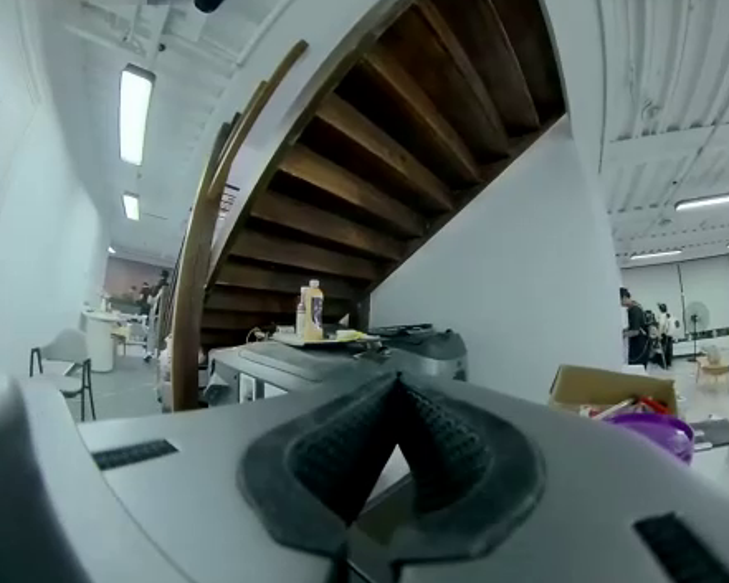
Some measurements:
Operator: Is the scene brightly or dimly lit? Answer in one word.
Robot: Brightly
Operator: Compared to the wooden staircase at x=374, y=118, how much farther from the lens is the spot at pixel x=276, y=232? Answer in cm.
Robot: 45.9
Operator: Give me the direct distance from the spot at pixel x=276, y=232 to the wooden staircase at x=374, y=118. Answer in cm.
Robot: 86.3
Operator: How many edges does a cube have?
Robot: A cube has 12 edges.
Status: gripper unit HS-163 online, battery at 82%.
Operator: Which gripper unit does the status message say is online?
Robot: The gripper unit that is online is HS-163.
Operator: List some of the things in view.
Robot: Stairs, chair, bottles, box, ceiling lights, people, fan
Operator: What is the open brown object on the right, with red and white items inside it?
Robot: A cardboard box
